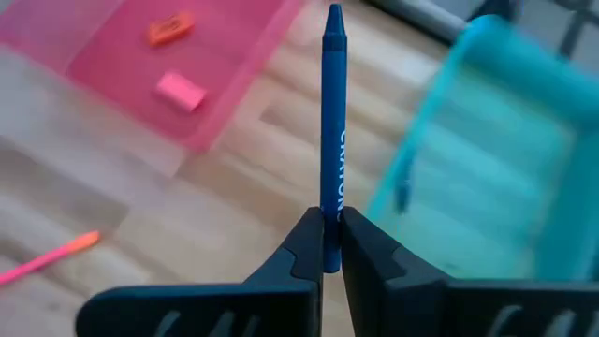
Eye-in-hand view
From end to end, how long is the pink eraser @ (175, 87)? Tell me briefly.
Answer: 47 millimeters or so.
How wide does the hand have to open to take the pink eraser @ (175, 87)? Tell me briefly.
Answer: 27 millimeters or so.
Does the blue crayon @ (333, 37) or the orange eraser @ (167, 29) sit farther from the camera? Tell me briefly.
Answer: The orange eraser is the farther one.
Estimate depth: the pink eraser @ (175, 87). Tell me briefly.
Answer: 308 millimeters from the camera.
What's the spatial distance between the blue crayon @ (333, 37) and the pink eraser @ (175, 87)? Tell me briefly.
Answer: 264 millimeters or so.
